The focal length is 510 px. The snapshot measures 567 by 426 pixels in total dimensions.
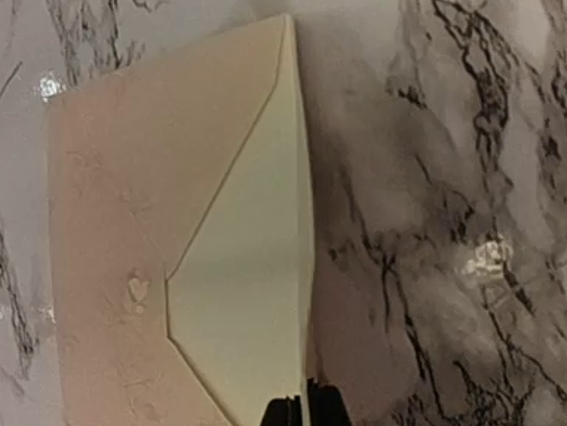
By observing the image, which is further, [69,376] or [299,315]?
[69,376]

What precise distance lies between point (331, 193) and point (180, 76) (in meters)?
0.06

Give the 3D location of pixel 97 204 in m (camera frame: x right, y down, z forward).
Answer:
(-0.065, -0.002, 0.171)

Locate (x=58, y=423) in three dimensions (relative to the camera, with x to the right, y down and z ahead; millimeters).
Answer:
(-92, 89, 187)

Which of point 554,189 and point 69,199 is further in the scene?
point 69,199

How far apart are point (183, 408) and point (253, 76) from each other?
0.339 ft

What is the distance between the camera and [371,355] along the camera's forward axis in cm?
12.5

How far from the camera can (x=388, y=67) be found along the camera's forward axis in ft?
0.41

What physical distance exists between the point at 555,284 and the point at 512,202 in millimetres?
21

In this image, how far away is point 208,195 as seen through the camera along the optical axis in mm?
146

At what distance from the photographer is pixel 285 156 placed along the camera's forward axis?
135 mm

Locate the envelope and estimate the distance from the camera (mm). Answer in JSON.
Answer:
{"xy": [116, 297], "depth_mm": 166}

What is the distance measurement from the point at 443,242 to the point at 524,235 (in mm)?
20

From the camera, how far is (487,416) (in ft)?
0.36

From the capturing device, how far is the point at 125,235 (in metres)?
0.16

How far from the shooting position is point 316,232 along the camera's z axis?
0.433 ft

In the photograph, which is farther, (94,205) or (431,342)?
(94,205)

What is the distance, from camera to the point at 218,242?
0.472ft
